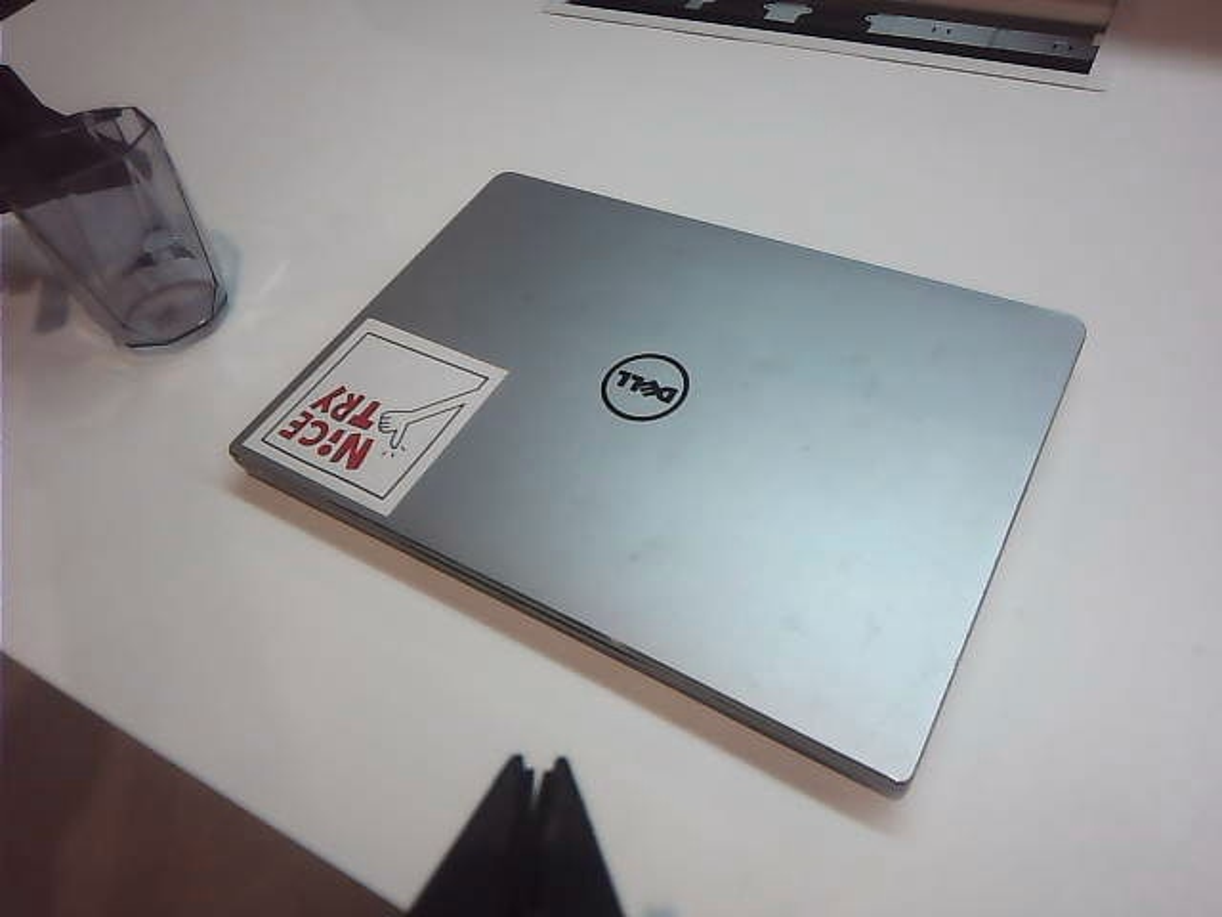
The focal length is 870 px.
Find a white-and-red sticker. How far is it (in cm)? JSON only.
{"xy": [363, 428], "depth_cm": 40.2}
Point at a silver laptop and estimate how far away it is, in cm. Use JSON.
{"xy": [736, 457], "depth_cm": 36.5}
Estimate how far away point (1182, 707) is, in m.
0.300
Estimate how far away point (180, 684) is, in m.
0.356
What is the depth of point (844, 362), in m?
0.389
